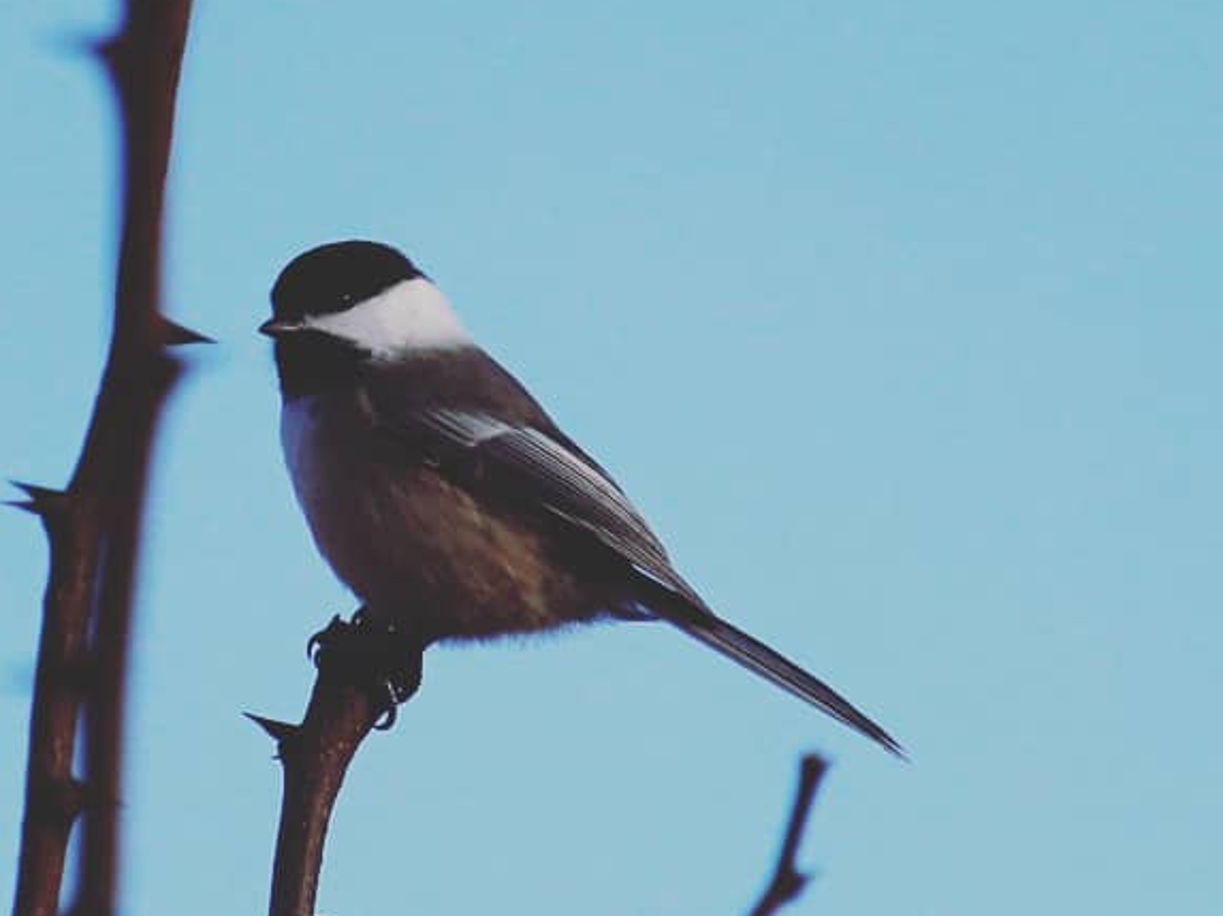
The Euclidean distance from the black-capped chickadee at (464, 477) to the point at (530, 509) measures 1.2 cm.
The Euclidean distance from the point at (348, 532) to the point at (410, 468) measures 1.5 cm.
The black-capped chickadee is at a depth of 72.8 cm.
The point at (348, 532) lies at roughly 73.3 cm from the camera.
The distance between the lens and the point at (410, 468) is 73.0 cm.
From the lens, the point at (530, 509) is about 72.9 cm away.
